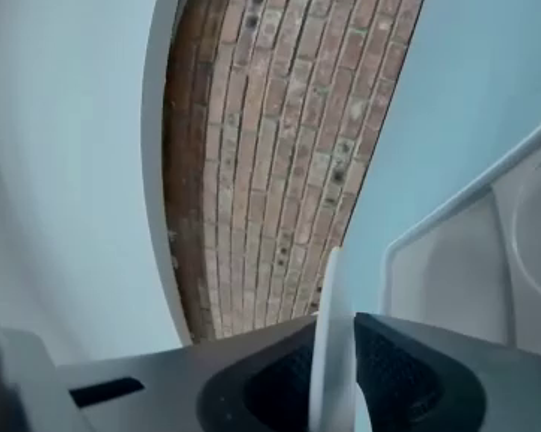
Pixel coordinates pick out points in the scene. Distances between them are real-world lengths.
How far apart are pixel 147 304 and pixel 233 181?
81.0 centimetres

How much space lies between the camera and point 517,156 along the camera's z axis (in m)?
0.094

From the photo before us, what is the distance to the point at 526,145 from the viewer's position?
0.279 ft

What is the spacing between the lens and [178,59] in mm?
673

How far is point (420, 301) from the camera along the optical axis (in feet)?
0.661

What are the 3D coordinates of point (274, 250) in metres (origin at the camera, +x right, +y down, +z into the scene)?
(0.013, 0.139, 0.934)

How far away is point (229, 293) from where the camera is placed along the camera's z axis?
44.97 inches

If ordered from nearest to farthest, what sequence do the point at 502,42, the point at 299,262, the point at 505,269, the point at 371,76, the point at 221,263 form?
the point at 505,269, the point at 502,42, the point at 371,76, the point at 299,262, the point at 221,263

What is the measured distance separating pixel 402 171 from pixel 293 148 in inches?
15.64

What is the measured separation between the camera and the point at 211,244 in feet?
3.291

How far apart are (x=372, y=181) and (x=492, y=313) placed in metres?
0.538

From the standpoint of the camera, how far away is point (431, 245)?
8.06 inches

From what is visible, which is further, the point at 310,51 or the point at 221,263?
the point at 221,263

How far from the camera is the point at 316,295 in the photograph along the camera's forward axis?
1.011 meters

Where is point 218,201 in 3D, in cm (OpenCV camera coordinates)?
(-19.5, -5.5, 88.5)

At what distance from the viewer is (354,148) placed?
0.656 meters

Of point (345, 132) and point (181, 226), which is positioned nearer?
point (345, 132)

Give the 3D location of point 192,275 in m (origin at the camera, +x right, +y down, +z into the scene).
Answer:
(-0.393, 0.289, 1.143)

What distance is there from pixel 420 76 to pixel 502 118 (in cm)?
32.2

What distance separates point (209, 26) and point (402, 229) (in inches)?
31.03

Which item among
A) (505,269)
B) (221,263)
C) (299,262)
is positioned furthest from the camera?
(221,263)

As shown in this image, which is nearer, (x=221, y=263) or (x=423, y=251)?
(x=423, y=251)

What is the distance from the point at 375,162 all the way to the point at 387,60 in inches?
12.09
